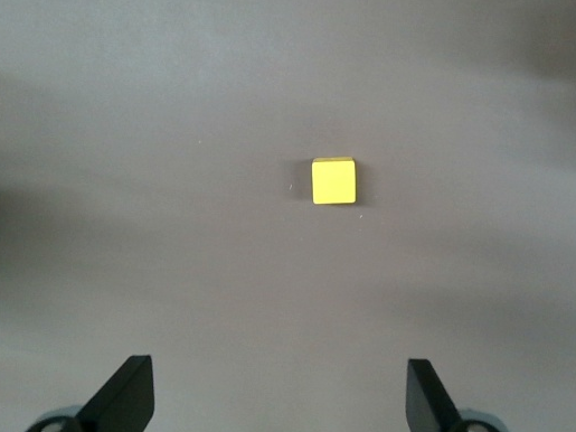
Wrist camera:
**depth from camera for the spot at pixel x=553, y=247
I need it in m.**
About 0.521 meters

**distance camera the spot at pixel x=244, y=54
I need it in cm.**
About 52.9 centimeters

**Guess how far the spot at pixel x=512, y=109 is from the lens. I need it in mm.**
About 495 millimeters

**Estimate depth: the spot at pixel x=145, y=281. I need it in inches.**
About 24.2 inches

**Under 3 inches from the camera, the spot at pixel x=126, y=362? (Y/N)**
N

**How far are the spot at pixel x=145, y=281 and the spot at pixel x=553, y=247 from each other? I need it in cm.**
About 54.0 centimeters

